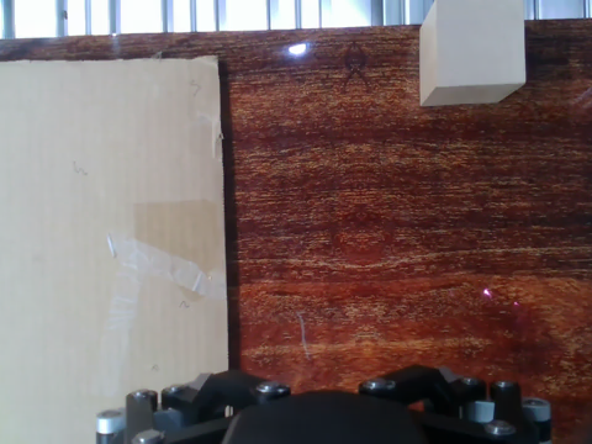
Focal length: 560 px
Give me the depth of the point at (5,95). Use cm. 43
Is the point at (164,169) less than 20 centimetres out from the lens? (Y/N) N
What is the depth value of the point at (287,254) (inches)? 17
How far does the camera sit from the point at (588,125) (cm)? 41
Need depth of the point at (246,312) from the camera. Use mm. 425
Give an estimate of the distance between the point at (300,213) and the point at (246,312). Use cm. 8
